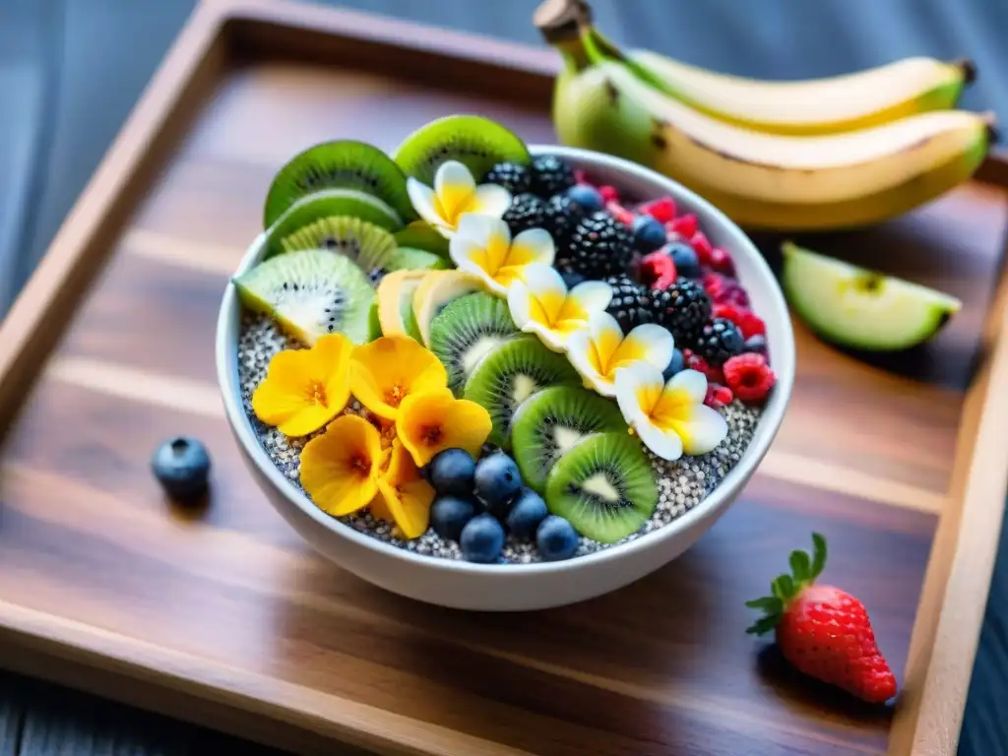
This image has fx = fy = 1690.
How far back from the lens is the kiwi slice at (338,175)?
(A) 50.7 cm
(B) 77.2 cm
(A)

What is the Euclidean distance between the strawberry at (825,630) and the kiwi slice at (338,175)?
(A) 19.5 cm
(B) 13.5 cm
(A)

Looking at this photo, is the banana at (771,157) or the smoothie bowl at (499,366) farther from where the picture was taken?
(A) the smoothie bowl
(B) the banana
(B)

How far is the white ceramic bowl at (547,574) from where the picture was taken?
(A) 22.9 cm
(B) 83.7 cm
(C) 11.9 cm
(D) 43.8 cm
(D)

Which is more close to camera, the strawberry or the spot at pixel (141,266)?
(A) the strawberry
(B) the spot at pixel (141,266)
(A)

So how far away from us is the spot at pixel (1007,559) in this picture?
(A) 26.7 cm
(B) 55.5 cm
(B)

